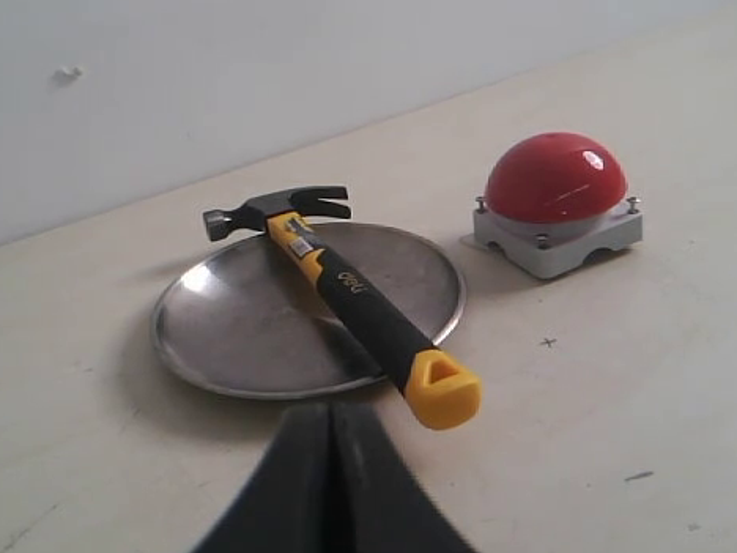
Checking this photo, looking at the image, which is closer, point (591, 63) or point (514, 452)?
point (514, 452)

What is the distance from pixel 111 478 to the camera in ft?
1.335

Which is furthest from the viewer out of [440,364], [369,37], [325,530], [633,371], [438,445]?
[369,37]

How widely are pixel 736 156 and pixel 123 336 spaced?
19.65 inches

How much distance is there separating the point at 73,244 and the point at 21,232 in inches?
2.35

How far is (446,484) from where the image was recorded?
14.94 inches

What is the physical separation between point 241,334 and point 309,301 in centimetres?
5.3

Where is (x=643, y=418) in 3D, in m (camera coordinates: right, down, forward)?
(0.138, 0.071, 0.404)

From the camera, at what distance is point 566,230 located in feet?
1.676

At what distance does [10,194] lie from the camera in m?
0.652

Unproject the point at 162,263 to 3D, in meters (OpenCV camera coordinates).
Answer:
(-0.162, -0.010, 0.605)

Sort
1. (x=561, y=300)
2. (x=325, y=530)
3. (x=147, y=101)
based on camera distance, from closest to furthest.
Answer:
(x=325, y=530), (x=561, y=300), (x=147, y=101)

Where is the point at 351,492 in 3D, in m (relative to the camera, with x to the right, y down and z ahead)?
(-0.002, 0.025, 0.090)

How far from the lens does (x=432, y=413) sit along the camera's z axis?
1.205 ft

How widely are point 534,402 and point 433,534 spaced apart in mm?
351

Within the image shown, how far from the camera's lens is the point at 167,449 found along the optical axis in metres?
0.421

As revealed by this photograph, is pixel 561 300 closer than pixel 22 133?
Yes

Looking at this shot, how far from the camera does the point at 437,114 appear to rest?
2.669 ft

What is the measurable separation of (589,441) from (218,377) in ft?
0.683

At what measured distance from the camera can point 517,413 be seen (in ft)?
1.365

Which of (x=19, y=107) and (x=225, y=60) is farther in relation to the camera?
(x=225, y=60)

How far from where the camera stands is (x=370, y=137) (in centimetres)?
78.0

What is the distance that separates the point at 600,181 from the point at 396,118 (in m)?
0.345
